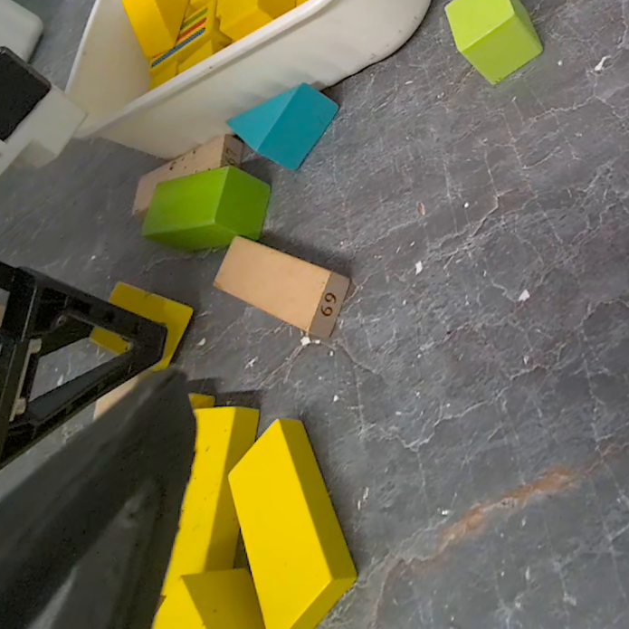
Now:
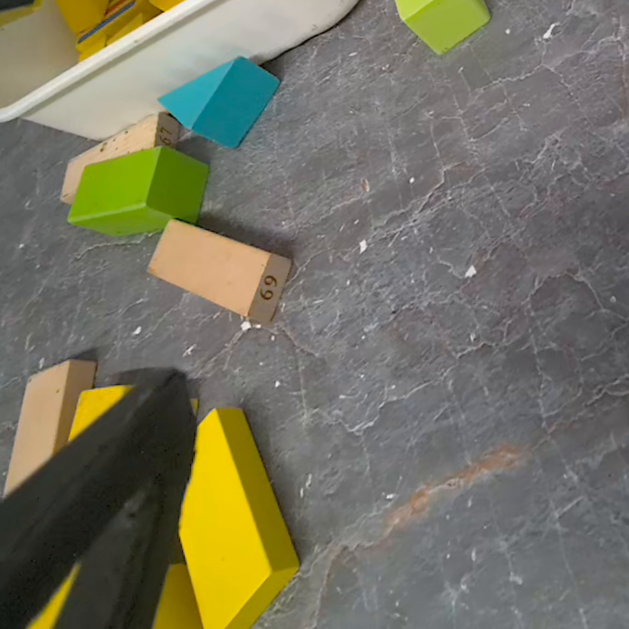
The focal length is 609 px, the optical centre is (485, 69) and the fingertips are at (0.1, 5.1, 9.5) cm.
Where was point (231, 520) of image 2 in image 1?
[292, 529]
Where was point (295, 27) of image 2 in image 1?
[357, 56]
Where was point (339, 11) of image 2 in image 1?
[397, 41]
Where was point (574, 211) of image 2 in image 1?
[626, 239]
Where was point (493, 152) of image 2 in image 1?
[546, 180]
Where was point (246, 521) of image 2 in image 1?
[308, 530]
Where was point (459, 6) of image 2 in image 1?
[513, 38]
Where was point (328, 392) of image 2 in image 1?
[384, 408]
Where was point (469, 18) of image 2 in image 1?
[522, 50]
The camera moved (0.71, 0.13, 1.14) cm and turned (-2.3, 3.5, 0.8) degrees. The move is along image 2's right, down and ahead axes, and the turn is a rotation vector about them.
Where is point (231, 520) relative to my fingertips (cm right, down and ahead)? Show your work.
Match in image 1: (292, 529)
Lens distortion: small
Without the rotation = (292, 529) rotated by (2.3, -3.5, -0.8) degrees = (263, 504)
Disparity in x = 263 - 231 = 32 px
Pixels from centre = 263 - 485 = -222 px
Depth = (focal length × move right - pixels from centre × move ahead) / disparity = (609 × 0.71 - (-222) × 1.14) / 32 = (432.39 - (-253.08)) / 32 = 685.47 / 32 = 21.4 cm
Right of the camera ≈ -9.0 cm
Down from the camera ≈ 14.8 cm
Offset = (right, down, depth) - fingertips = (-9.0, 14.8, 21.4) - (0.1, 5.1, 9.5) = (-9.1, 9.7, 11.9) cm
Would closing now pinch that exact spot? no
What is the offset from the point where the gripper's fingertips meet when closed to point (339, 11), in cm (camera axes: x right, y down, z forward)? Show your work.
Match in image 1: (397, 41)
Lens distortion: small
Without the rotation = (397, 41) rotated by (2.3, -3.5, -0.8) degrees = (358, 18)
Disparity in x = 358 - 339 = 19 px
Pixels from centre = 358 - 485 = -127 px
Depth = (focal length × move right - pixels from centre × move ahead) / disparity = (609 × 0.71 - (-127) × 1.14) / 19 = (432.39 - (-144.78)) / 19 = 577.17 / 19 = 30.4 cm
Right of the camera ≈ -7.3 cm
Down from the camera ≈ -2.7 cm
Offset = (right, down, depth) - fingertips = (-7.3, -2.7, 30.4) - (0.1, 5.1, 9.5) = (-7.4, -7.8, 20.9) cm
Would closing now pinch that exact spot? no
